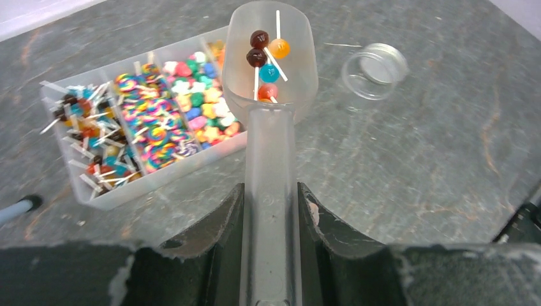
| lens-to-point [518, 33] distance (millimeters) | 573 |
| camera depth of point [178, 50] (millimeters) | 401 |
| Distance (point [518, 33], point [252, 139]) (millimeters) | 722 |
